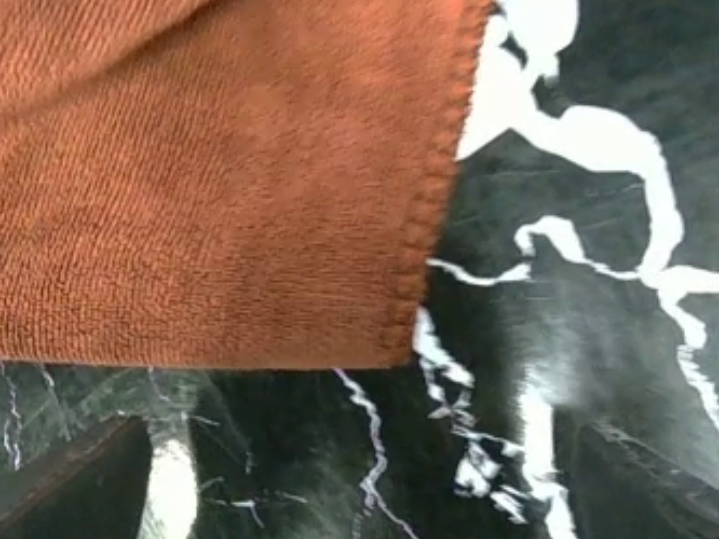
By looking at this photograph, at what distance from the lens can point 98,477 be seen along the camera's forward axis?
0.407 ft

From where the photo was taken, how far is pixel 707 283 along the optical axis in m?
0.163

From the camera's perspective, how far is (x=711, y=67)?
0.550 feet

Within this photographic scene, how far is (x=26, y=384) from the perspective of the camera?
17.4cm

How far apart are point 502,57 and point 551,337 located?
0.057 metres

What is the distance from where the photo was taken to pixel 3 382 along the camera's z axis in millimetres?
175

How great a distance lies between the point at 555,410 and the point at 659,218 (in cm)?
4.3

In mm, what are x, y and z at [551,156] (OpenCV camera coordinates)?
(38, -22, 169)

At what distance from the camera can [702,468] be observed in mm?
159

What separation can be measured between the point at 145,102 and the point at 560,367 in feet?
0.318

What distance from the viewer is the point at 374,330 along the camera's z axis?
16.4cm

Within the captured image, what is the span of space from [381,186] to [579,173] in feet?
0.129

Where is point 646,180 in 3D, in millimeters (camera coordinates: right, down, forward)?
(56, -17, 166)

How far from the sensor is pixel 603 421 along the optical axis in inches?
6.40

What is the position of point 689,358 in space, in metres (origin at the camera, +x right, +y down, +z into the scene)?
(0.064, 0.017, 0.162)

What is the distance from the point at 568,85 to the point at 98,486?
116mm

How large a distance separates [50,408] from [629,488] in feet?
0.378

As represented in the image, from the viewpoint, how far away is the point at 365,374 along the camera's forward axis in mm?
168
